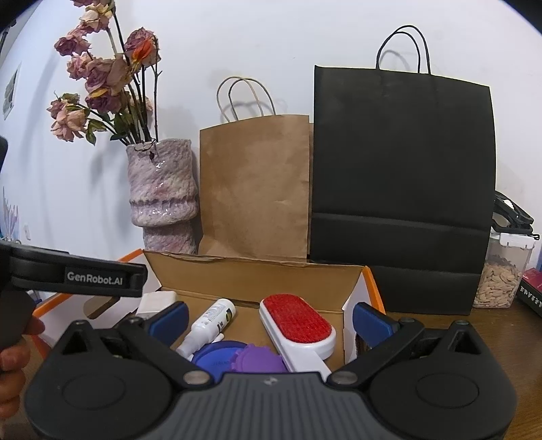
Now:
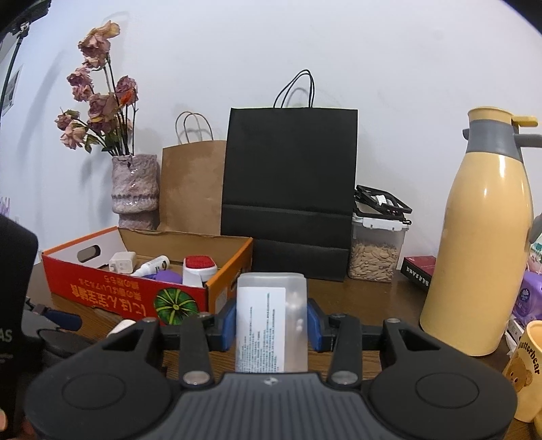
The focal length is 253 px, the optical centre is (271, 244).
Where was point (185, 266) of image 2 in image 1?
[283, 335]
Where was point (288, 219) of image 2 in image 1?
[414, 236]
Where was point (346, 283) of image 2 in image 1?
[472, 316]
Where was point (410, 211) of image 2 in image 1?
[531, 220]
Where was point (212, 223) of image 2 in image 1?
[291, 239]
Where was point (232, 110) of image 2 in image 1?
[318, 69]
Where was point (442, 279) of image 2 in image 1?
out of view
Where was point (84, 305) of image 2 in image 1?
hidden
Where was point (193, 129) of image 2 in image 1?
[242, 101]
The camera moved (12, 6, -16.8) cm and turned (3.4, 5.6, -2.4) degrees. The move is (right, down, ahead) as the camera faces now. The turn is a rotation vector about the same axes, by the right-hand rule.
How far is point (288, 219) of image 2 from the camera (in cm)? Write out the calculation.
In image 1: (414, 236)
Lens distortion: too large to triangulate
Depth ≈ 46.7 cm
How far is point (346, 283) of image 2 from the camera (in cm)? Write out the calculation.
In image 1: (472, 316)
Lens distortion: too large to triangulate
Depth ≈ 45.6 cm
